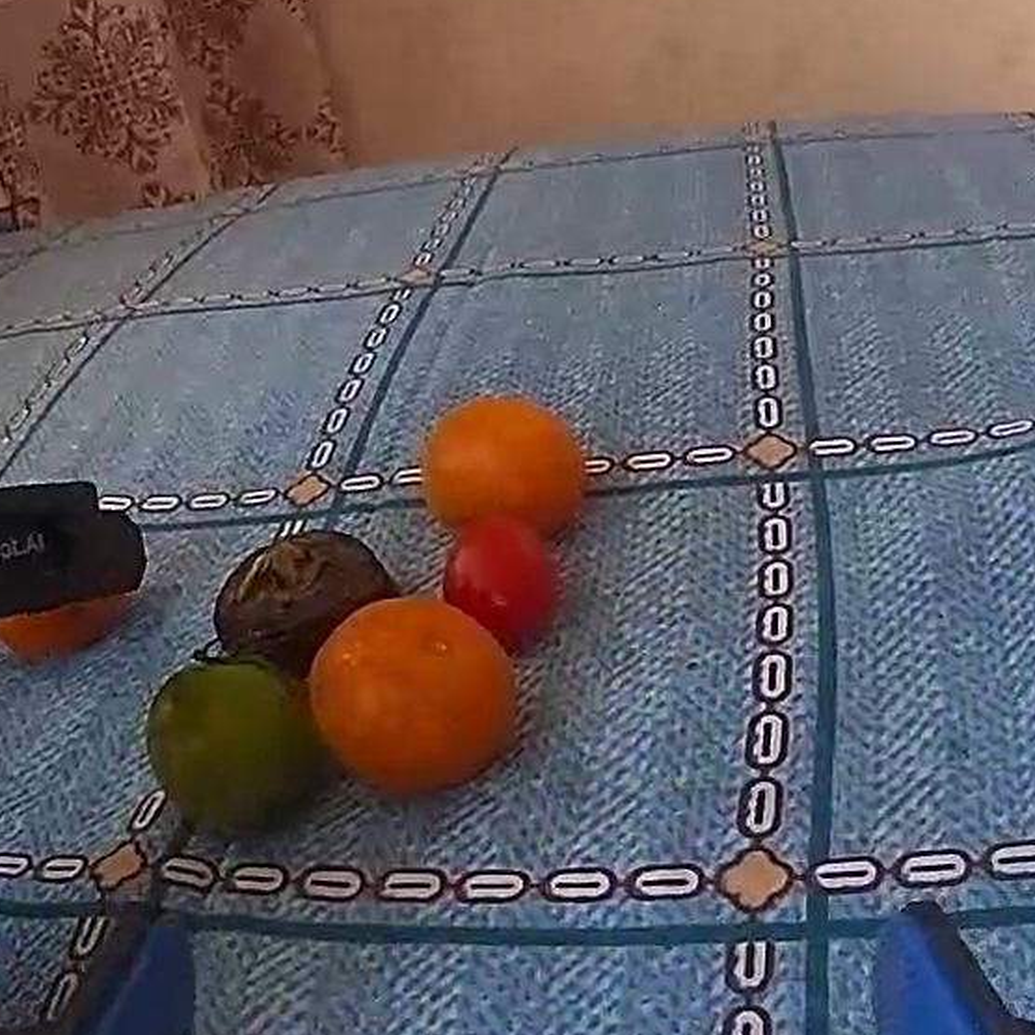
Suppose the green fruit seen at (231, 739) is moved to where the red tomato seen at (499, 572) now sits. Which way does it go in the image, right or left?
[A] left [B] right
B
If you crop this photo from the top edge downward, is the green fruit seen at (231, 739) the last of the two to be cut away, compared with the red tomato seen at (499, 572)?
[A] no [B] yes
B
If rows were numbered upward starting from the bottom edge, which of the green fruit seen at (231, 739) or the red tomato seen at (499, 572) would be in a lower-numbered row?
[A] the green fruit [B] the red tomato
A
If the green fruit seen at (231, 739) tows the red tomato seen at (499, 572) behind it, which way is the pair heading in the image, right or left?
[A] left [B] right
A
